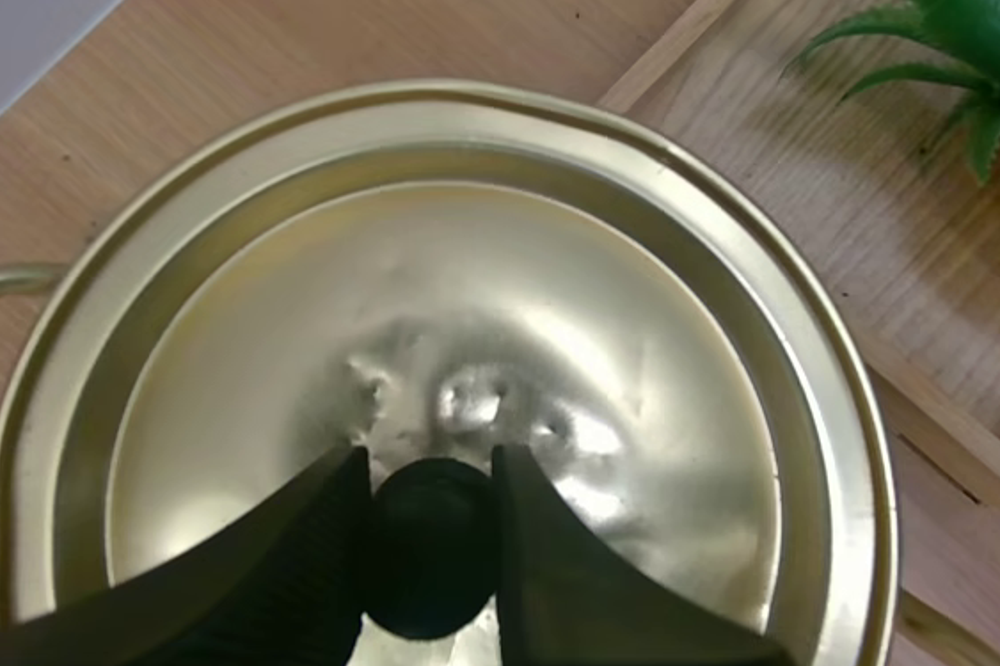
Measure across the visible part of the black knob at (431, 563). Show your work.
Physical span ≈ 3.0 cm
Edges: (431, 459), (431, 640)
Apparent span = 640 − 459 = 181 px
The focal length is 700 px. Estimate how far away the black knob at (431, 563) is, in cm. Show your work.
Depth = focal length × physical span / apparent span = 700 × 3.0 / 181 = 11.6 cm
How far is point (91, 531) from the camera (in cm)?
13.6
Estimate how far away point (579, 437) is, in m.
0.141
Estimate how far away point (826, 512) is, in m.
0.132
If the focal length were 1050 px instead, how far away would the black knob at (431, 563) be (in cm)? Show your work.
Depth = focal length × physical span / apparent span = 1050 × 3.0 / 181 = 17.4 cm
